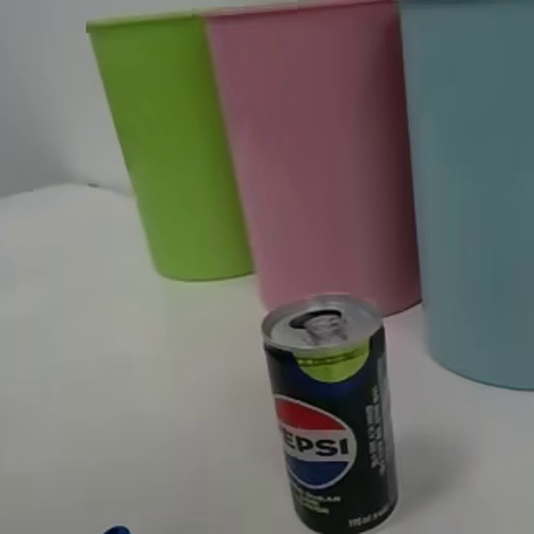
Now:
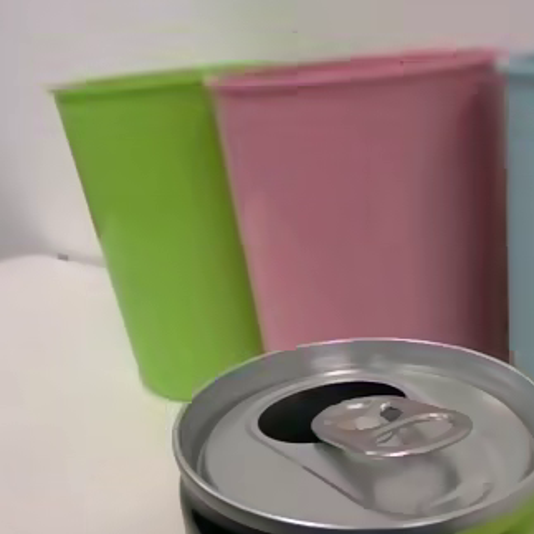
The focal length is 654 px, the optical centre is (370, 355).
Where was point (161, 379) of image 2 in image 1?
[172, 265]
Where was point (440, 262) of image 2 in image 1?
[373, 151]
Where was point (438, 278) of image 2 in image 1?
[373, 164]
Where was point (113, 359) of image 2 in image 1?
[134, 258]
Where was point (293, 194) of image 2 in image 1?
[264, 97]
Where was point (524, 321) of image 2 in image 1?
[422, 185]
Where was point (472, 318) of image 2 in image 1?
[401, 198]
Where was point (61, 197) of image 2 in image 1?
[91, 131]
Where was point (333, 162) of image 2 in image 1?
[291, 72]
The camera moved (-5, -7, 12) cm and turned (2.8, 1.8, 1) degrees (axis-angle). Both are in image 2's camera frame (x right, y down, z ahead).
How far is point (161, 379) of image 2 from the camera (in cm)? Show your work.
Match in image 1: (172, 265)
Lens distortion: small
Corrected for the turn = (172, 265) rotated by (-2.8, -1.8, -1) degrees = (149, 300)
Parallax in y = 300 − 379 = -79 px
Pixels from centre = 300 − 355 = -55 px
Depth = (focal length × move down − pixels from centre × move ahead) / parallax = (654 × (-7) − (-55) × 12) / (-79) = (-4578 − (-660)) / (-79) = -3918 / (-79) = 49.6 cm
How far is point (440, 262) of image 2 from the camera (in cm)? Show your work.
Match in image 1: (373, 151)
Lens distortion: small
Corrected for the turn = (373, 151) rotated by (-2.8, -1.8, -1) degrees = (349, 186)
Parallax in x = 349 − 440 = -91 px
Pixels from centre = 349 − 370 = -21 px
Depth = (focal length × move right − pixels from centre × move ahead) / parallax = (654 × (-5) − (-21) × 12) / (-91) = (-3270 − (-252)) / (-91) = -3018 / (-91) = 33.2 cm
